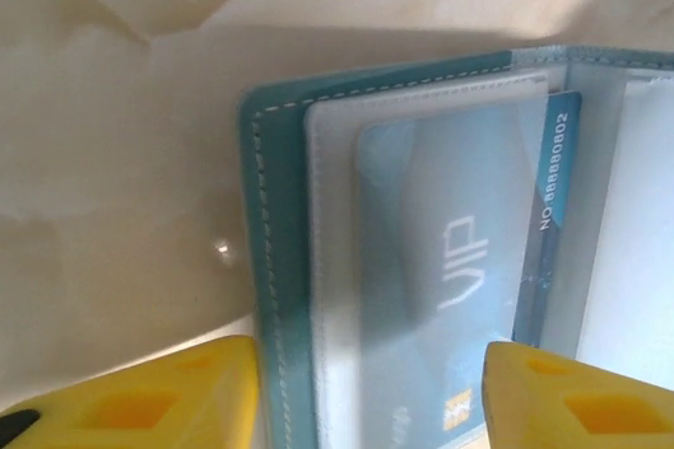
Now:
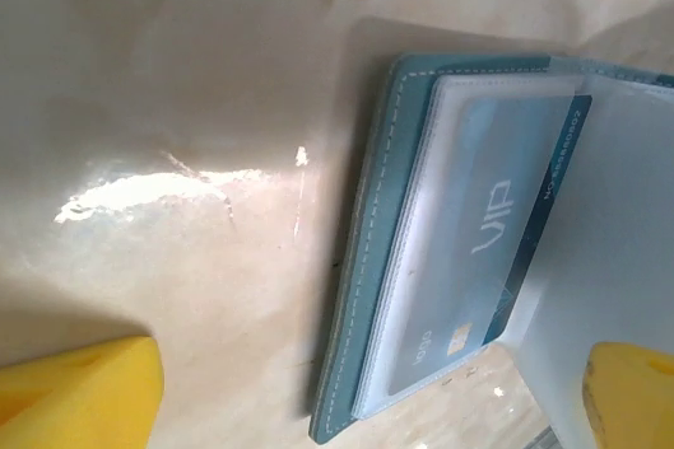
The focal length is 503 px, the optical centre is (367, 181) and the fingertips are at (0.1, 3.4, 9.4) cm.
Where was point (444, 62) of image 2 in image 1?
[313, 88]
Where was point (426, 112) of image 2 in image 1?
[303, 152]
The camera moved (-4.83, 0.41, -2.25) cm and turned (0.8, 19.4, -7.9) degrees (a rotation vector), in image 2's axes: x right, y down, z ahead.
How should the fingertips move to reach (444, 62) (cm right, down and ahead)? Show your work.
In image 1: (313, 88)
Lens distortion: small
Without the rotation = (313, 88) rotated by (-0.8, -19.4, 7.9) degrees = (143, 67)
Parallax in x = 143 - 444 = -301 px
Pixels from centre = 143 - 367 = -224 px
Depth = (focal length * move right - pixels from centre * move ahead) / parallax = (503 * (-4.83) - (-224) * (-2.25)) / (-301) = (-2429.49 - 504) / (-301) = -2933.49 / (-301) = 9.7 cm
Right of the camera = (x - centre x) * depth / focal length = (444 - 367) * 9.7 / 503 = 1.5 cm
Down from the camera = (y - centre y) * depth / focal length = (62 - 181) * 9.7 / 503 = -2.3 cm
Offset = (right, down, depth) - fingertips = (1.5, -2.3, 9.7) - (0.1, 3.4, 9.4) = (1.4, -5.7, 0.3) cm
Between the fingers? no
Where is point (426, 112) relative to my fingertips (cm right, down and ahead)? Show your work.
In image 1: (303, 152)
Lens distortion: small
Without the rotation = (303, 152) rotated by (-0.8, -19.4, 7.9) degrees = (120, 134)
Parallax in x = 120 - 426 = -306 px
Pixels from centre = 120 - 367 = -247 px
Depth = (focal length * move right - pixels from centre * move ahead) / parallax = (503 * (-4.83) - (-247) * (-2.25)) / (-306) = (-2429.49 - 555.75) / (-306) = -2985.24 / (-306) = 9.8 cm
Right of the camera = (x - centre x) * depth / focal length = (426 - 367) * 9.8 / 503 = 1.1 cm
Down from the camera = (y - centre y) * depth / focal length = (112 - 181) * 9.8 / 503 = -1.3 cm
Offset = (right, down, depth) - fingertips = (1.1, -1.3, 9.8) - (0.1, 3.4, 9.4) = (1.0, -4.7, 0.4) cm
Between the fingers? no
